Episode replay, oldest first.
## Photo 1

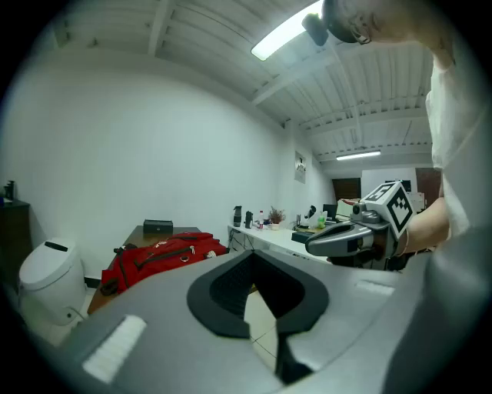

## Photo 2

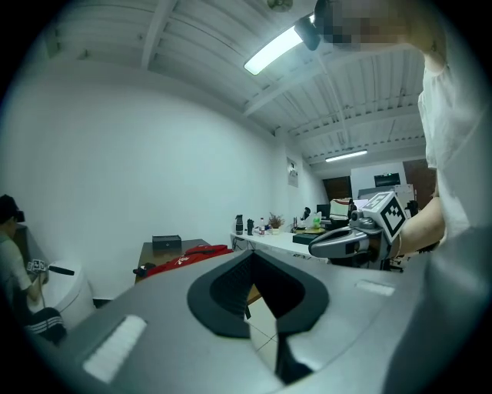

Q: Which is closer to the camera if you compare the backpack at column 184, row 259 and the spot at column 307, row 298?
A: spot at column 307, row 298
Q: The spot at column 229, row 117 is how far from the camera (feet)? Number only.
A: 5.2
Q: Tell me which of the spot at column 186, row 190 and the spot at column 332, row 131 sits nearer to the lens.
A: spot at column 186, row 190
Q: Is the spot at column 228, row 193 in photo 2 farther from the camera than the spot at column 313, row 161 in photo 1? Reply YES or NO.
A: NO
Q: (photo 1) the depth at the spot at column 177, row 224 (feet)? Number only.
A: 3.4
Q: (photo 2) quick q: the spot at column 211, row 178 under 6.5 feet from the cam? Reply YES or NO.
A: YES
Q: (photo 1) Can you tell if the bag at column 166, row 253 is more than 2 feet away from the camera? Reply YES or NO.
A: NO
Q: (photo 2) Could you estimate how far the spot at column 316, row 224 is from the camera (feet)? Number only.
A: 6.4
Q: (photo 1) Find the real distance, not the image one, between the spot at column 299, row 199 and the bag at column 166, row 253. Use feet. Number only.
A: 7.4
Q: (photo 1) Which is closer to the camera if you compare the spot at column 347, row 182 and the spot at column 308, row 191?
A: spot at column 308, row 191
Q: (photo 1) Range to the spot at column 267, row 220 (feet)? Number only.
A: 5.1
